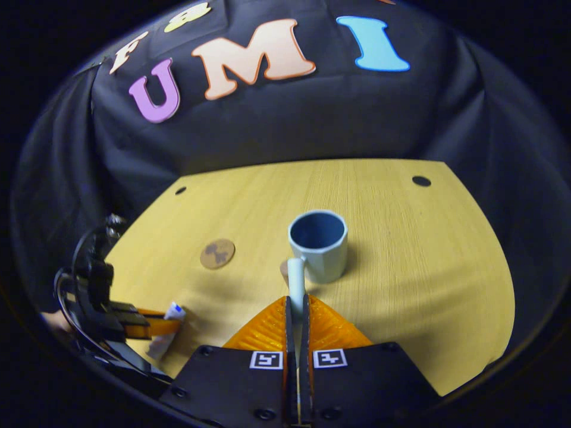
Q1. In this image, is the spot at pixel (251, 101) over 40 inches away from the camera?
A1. no

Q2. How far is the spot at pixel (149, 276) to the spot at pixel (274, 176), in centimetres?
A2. Somewhere around 48.7 centimetres.

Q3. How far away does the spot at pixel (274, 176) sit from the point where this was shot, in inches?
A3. The camera is 23.1 inches from the spot at pixel (274, 176).

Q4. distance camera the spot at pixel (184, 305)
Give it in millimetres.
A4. I'd say 280 millimetres.

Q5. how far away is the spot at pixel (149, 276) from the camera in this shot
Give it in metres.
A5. Looks like 0.355 metres.

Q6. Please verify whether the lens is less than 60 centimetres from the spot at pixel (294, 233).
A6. yes

